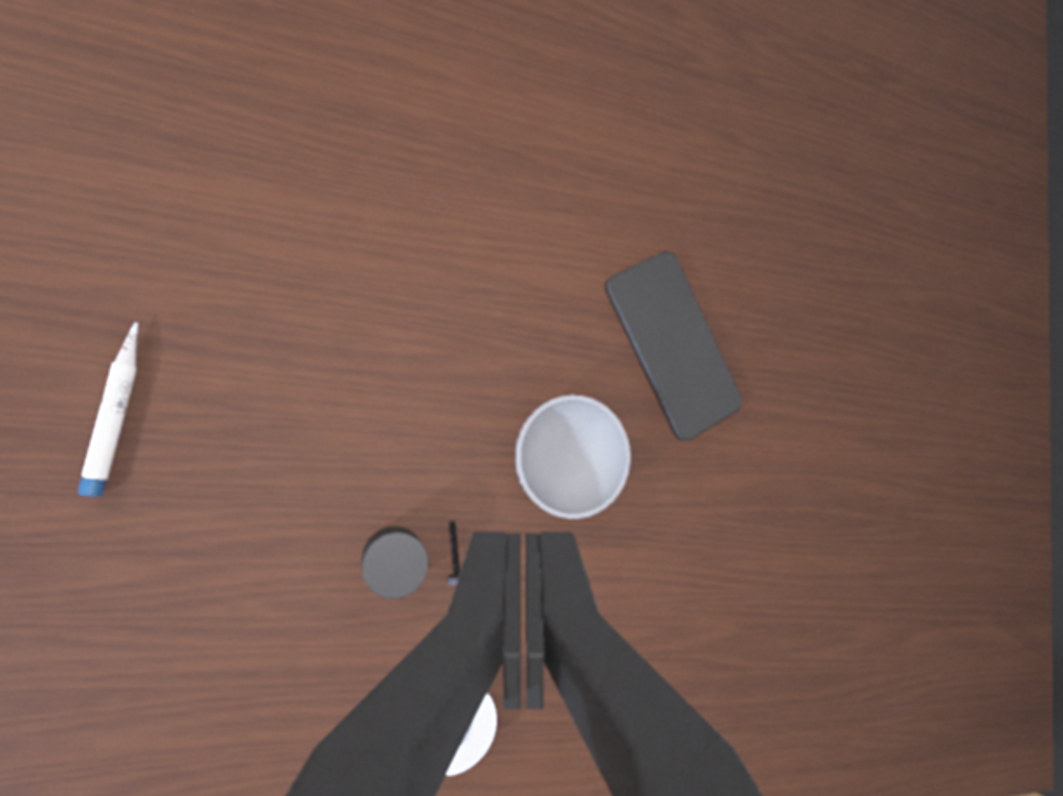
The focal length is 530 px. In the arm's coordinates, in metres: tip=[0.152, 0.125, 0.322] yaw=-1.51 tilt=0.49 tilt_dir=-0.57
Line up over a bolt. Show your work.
Bolt: at (454, 554)
Where the gripper would land: (402, 476)
Offset right in the picture ≈ 0.038 m
Offset up in the picture ≈ -0.057 m
Picture right, in the arm's axes = (cos(yaw), sin(yaw)) = (cos(-1.51), sin(-1.51)) = (0.061, -0.998)
Picture up, in the arm's axes = (-sin(yaw), cos(yaw)) = (0.998, 0.061)
Move = offset right · picture right + offset up · picture up = 0.038 · (0.061, -0.998) + (-0.057) · (0.998, 0.061) = (-0.055, -0.041) m
Goal = tip + move = (0.152, 0.125) + (-0.055, -0.041) = (0.097, 0.084) m
Distance to move = √((-0.055)² + (-0.041)²) = 0.069 m
Lined up to begin with (within 0.02 m)? 0.069 ≥ 0.02, so no
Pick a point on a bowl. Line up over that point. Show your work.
Bowl: at (573, 456)
Where the gripper would land: (402, 476)
Offset right in the picture ≈ 0.134 m
Offset up in the picture ≈ 0.013 m
Picture right, in the arm's axes = (cos(yaw), sin(yaw)) = (cos(-1.51), sin(-1.51)) = (0.061, -0.998)
Picture up, in the arm's axes = (-sin(yaw), cos(yaw)) = (0.998, 0.061)
Move = offset right · picture right + offset up · picture up = 0.134 · (0.061, -0.998) + 0.013 · (0.998, 0.061) = (0.021, -0.133) m
Goal = tip + move = (0.152, 0.125) + (0.021, -0.133) = (0.173, -0.008) m
Distance to move = √(0.021² + (-0.133)²) = 0.135 m
Lined up to begin with (within 0.02 m)? 0.135 ≥ 0.02, so no
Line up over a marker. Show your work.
Marker: at (110, 419)
Where the gripper would land: (402, 476)
Offset right in the picture ≈ -0.177 m
Offset up in the picture ≈ 0.039 m
Picture right, in the arm's axes = (cos(yaw), sin(yaw)) = (cos(-1.51), sin(-1.51)) = (0.061, -0.998)
Picture up, in the arm's axes = (-sin(yaw), cos(yaw)) = (0.998, 0.061)
Move = offset right · picture right + offset up · picture up = -0.177 · (0.061, -0.998) + 0.039 · (0.998, 0.061) = (0.028, 0.179) m
Goal = tip + move = (0.152, 0.125) + (0.028, 0.179) = (0.180, 0.304) m
Distance to move = √(0.028² + 0.179²) = 0.181 m
Lined up to begin with (within 0.02 m)? 0.181 ≥ 0.02, so no
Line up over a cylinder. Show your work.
Cylinder: at (393, 562)
Where the gripper would land: (402, 476)
Offset right in the picture ≈ -0.007 m
Offset up in the picture ≈ -0.056 m
Picture right, in the arm's axes = (cos(yaw), sin(yaw)) = (cos(-1.51), sin(-1.51)) = (0.061, -0.998)
Picture up, in the arm's axes = (-sin(yaw), cos(yaw)) = (0.998, 0.061)
Move = offset right · picture right + offset up · picture up = -0.007 · (0.061, -0.998) + (-0.056) · (0.998, 0.061) = (-0.056, 0.004) m
Goal = tip + move = (0.152, 0.125) + (-0.056, 0.004) = (0.096, 0.129) m
Distance to move = √((-0.056)² + 0.004²) = 0.056 m
Lined up to begin with (within 0.02 m)? 0.056 ≥ 0.02, so no
